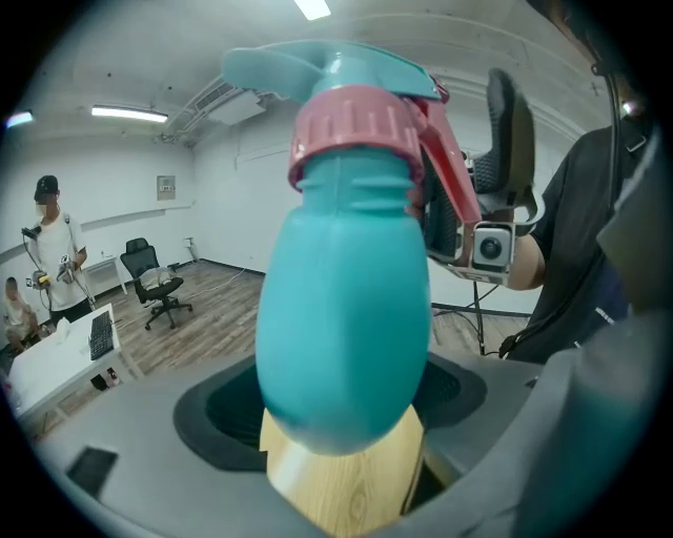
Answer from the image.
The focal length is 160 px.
pixel (465,296) depth (from camera): 7 feet
pixel (199,216) depth (from camera): 11 feet
pixel (221,141) depth (from camera): 8 feet
pixel (255,188) depth (from camera): 8 feet
